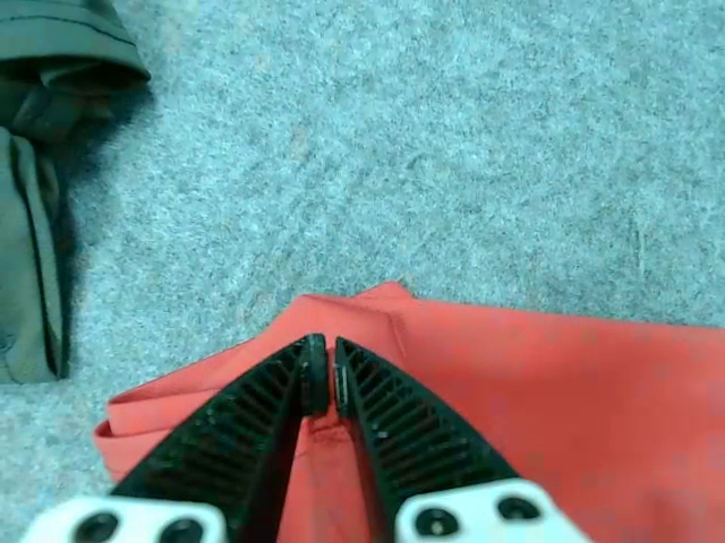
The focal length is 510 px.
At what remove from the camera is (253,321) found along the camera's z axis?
18.6 cm

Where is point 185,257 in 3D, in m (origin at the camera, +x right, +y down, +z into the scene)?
(-0.060, -0.003, 0.189)

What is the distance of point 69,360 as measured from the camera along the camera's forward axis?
181 millimetres

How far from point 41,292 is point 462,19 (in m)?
0.189

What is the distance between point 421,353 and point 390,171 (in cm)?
7.2

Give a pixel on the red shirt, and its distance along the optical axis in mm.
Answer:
(544, 395), 169 mm

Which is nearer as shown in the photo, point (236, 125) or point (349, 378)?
point (349, 378)

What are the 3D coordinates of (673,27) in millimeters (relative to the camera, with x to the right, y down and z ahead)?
(140, -102, 221)

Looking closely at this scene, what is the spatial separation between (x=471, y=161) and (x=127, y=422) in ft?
0.504

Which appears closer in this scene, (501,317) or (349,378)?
(349,378)

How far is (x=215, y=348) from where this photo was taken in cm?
18.3

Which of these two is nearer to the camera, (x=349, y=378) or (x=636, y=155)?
(x=349, y=378)

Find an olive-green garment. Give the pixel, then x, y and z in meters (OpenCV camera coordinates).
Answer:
(35, 170), at (-0.099, -0.030, 0.164)

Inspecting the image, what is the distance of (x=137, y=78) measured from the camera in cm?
18.7

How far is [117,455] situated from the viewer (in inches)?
6.29

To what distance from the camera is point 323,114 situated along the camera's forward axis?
20.1 centimetres

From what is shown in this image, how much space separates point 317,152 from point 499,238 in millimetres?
77

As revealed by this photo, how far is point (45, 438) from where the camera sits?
0.177m

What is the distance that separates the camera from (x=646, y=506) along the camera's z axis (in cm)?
16.3
